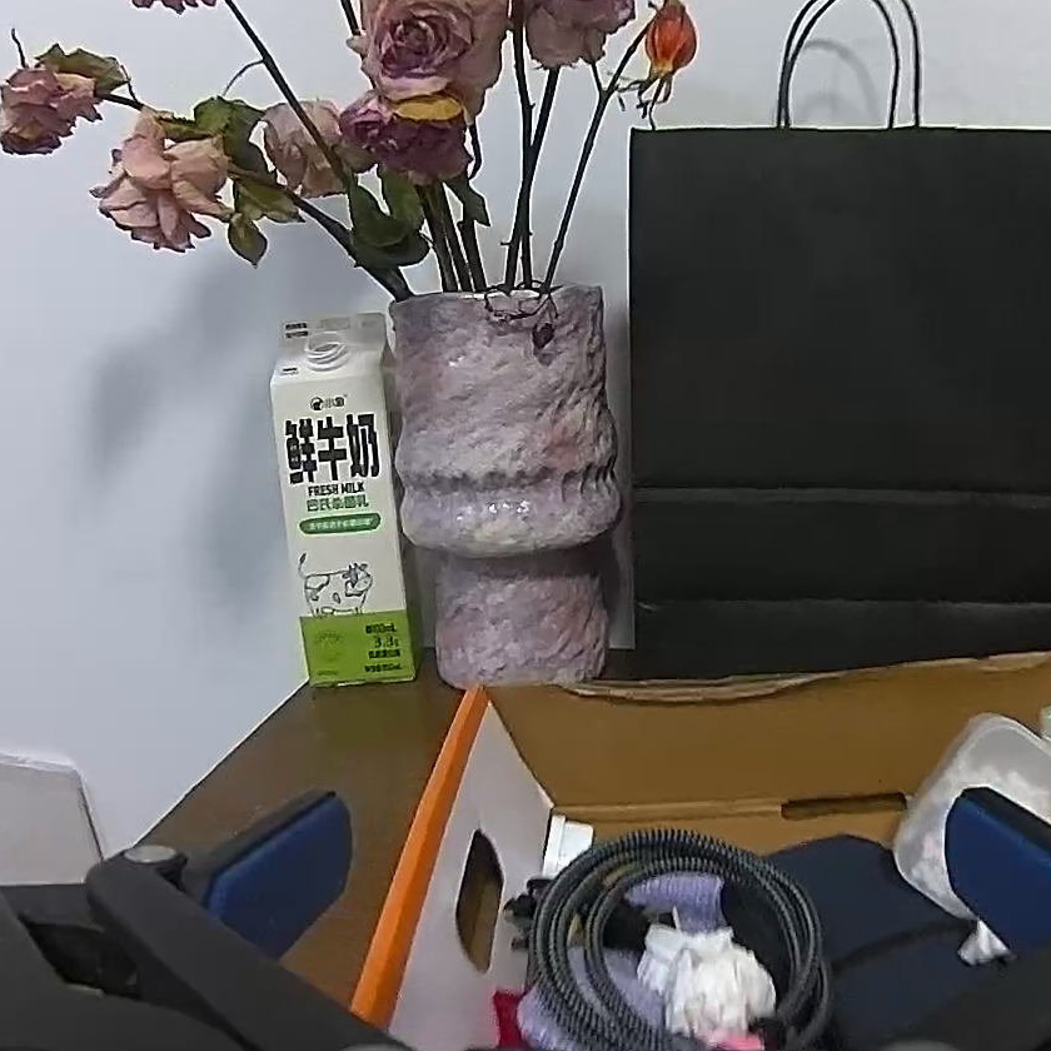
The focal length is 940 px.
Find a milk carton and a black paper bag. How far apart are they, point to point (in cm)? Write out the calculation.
Milk carton: at (333, 437), depth ≈ 54.5 cm
Black paper bag: at (855, 313), depth ≈ 47.9 cm
Difference in the image plane ≈ 30.8 cm
Depth difference = 54.5 - 47.9 = 6.6 cm
Straight-line distance = √(difference in the image plane² + depth difference²) = √(30.8² + 6.6²) = 31.5 cm
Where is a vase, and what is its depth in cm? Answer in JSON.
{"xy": [507, 431], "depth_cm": 50.1}
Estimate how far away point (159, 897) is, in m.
0.081
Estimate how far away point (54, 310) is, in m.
0.651
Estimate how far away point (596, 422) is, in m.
0.532
